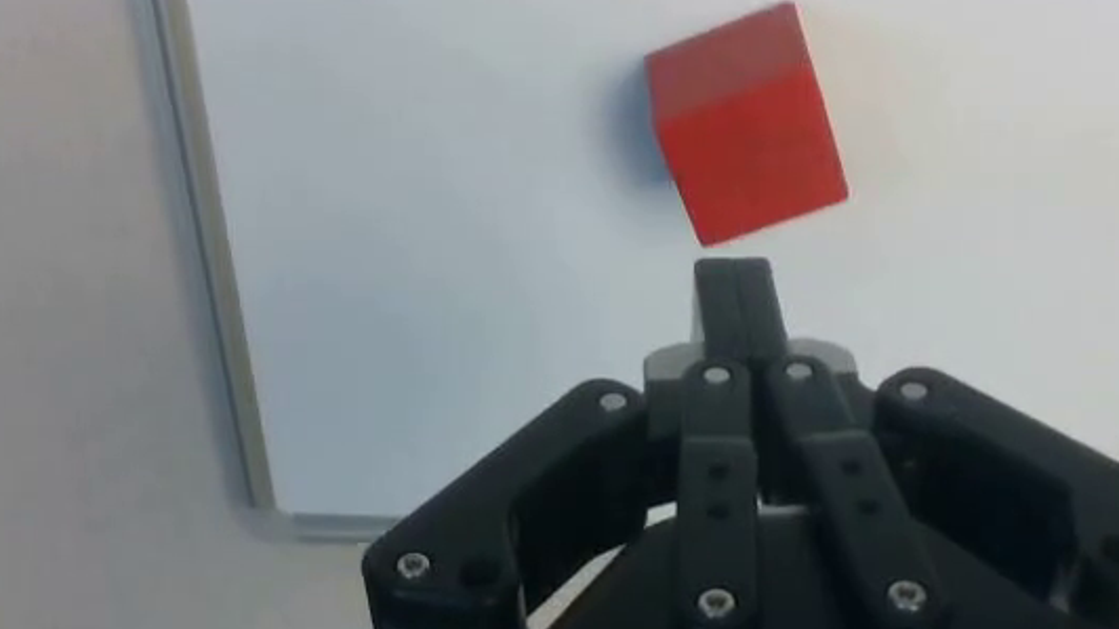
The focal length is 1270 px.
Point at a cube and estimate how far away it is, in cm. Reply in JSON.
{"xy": [745, 123], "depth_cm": 37.9}
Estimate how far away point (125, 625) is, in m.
0.631
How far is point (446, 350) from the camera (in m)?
0.510
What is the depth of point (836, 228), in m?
0.471
